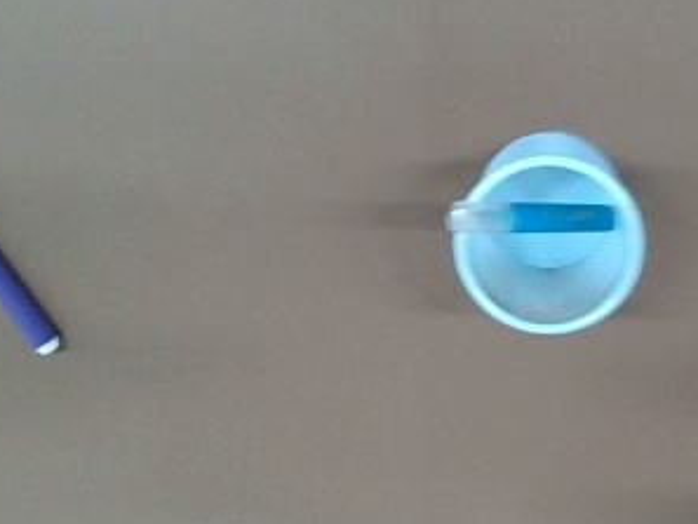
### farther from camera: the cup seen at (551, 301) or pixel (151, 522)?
Comparing pixel (151, 522) and the cup seen at (551, 301), the more distant object is pixel (151, 522).

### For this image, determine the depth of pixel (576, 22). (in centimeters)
Seen from the camera, pixel (576, 22) lies at a depth of 48.6 centimeters.

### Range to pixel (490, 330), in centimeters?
Relative to the camera, pixel (490, 330) sits at a depth of 54.7 centimeters.

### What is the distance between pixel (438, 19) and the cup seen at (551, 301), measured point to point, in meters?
Between pixel (438, 19) and the cup seen at (551, 301), the distance is 0.166 meters.

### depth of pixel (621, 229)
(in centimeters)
In camera coordinates, pixel (621, 229) has a depth of 44.6 centimeters.

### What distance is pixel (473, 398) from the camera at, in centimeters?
The distance from the camera to pixel (473, 398) is 56.2 centimeters.

